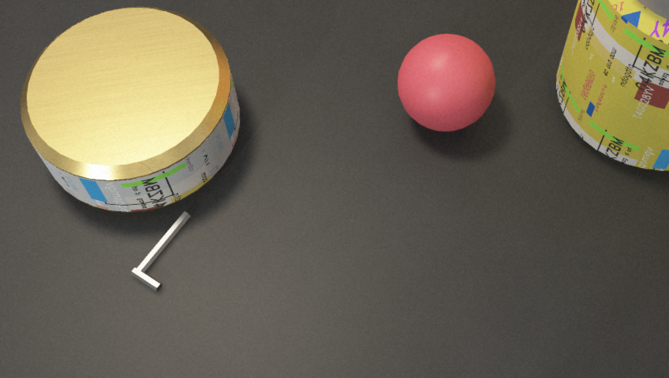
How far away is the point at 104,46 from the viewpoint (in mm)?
355

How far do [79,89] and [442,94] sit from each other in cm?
14.4

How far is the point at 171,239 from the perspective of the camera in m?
0.350

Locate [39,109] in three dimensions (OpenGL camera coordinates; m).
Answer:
(-0.116, 0.032, -0.341)

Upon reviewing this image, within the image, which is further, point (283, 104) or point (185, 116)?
point (283, 104)

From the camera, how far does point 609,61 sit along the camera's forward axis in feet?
1.024

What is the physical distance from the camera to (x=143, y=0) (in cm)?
41.2

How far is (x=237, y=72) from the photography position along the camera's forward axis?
1.275 ft

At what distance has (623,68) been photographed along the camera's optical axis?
308mm

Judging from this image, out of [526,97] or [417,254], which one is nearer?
[417,254]

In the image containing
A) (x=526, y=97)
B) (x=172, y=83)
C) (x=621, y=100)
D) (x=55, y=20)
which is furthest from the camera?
(x=55, y=20)

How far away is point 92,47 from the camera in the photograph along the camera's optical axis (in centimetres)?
35.5

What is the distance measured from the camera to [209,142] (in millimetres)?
340

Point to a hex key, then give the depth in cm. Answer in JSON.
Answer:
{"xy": [155, 253], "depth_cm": 34.4}

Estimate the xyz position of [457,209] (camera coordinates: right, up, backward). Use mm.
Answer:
(50, -8, -350)

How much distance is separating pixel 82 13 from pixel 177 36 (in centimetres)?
8.0

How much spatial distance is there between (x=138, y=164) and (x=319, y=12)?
12.5 centimetres

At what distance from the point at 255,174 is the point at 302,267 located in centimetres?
4.8
